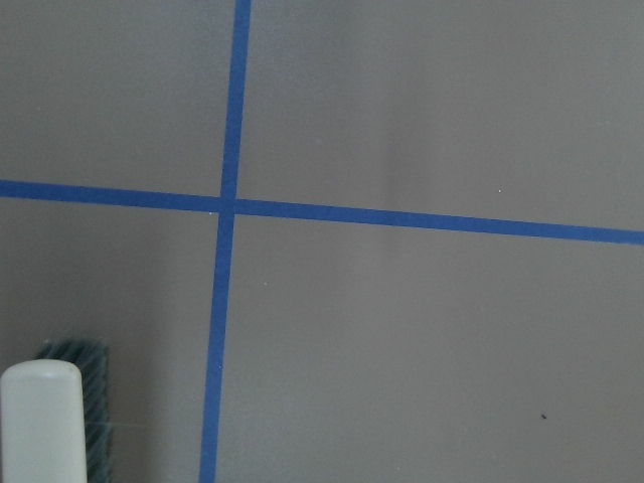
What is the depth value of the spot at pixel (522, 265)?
32.6 centimeters

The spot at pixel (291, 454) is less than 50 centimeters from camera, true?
yes

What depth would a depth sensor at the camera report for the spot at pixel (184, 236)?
29.2 centimeters

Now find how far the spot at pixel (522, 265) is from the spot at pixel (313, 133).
17.2 centimeters

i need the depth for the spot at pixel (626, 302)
33.9 centimeters

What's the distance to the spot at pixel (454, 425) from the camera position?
31.9 centimeters

